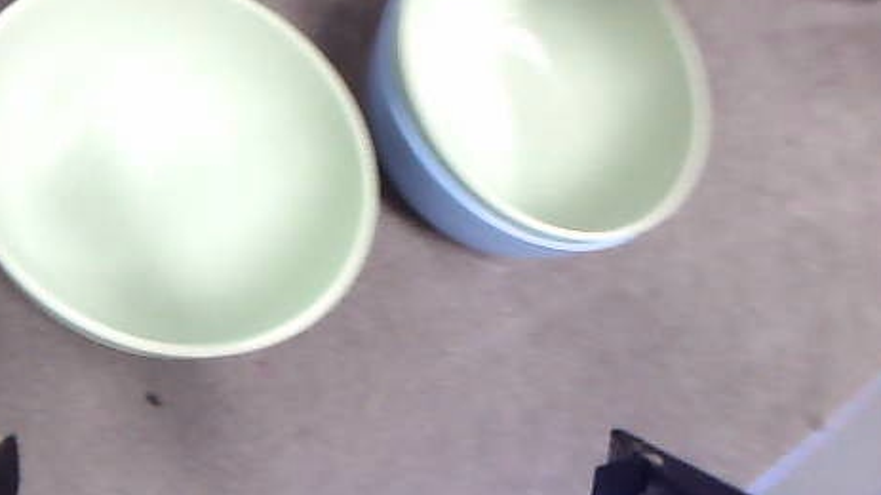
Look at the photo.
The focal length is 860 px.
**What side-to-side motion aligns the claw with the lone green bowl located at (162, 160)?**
2.2 inches left

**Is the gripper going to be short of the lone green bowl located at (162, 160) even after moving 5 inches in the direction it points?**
yep

